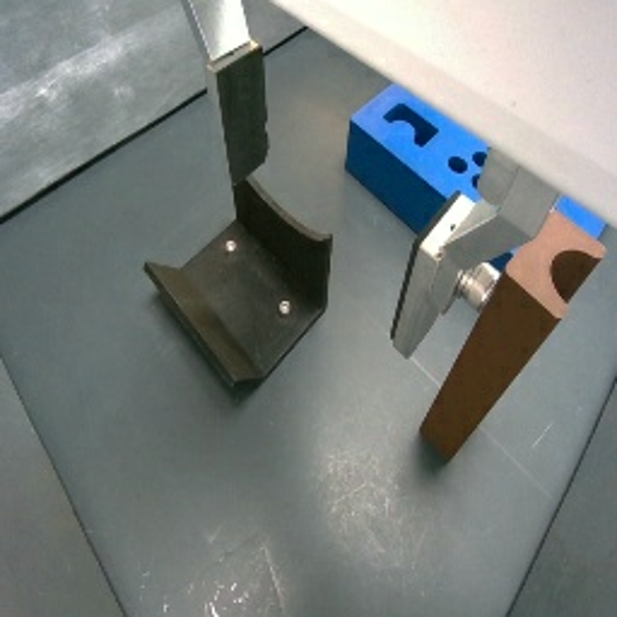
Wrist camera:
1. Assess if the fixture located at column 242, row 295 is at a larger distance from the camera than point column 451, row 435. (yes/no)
yes
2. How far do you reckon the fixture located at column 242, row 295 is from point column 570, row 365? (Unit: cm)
It's about 29.1 centimeters.
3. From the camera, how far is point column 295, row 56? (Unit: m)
0.529 meters, roughly.
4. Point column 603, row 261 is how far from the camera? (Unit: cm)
The depth is 37.2 centimeters.
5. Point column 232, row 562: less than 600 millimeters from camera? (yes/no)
yes
